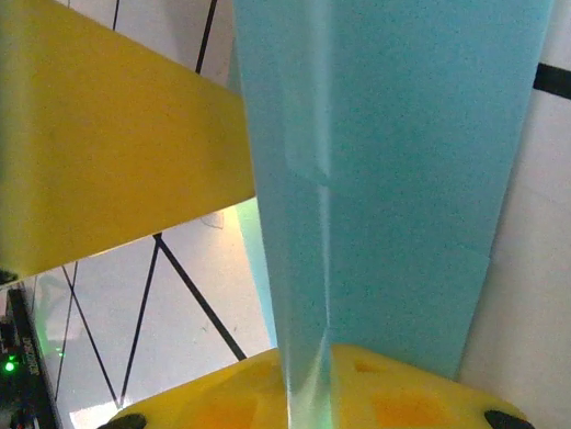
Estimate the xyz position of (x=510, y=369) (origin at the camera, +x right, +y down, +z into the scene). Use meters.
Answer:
(0.039, 0.026, 0.073)

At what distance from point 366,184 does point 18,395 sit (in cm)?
38.5

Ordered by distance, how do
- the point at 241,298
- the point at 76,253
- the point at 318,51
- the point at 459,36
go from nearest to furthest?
the point at 76,253 < the point at 459,36 < the point at 318,51 < the point at 241,298

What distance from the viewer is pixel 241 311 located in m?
0.135

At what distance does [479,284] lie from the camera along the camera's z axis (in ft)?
0.260

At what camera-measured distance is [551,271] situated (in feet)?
0.223

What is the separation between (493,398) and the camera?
0.066m

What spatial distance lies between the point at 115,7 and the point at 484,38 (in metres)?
0.205

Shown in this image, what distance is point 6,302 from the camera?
1.471 ft

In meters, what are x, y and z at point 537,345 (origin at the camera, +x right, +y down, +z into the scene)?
(0.041, 0.021, 0.069)

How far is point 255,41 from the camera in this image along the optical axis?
11.4cm

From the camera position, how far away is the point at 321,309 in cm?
9.9

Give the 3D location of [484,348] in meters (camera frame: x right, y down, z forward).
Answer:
(0.036, 0.024, 0.077)

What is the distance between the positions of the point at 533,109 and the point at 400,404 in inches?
2.14

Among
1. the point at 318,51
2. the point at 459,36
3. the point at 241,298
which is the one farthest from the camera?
the point at 241,298

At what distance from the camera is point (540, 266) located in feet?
0.227

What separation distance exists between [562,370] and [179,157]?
67 mm

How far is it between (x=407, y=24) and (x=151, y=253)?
143 mm

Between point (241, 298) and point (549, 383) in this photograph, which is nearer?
point (549, 383)

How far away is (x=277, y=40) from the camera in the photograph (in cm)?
11.0

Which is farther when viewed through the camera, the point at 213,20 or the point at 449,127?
the point at 213,20
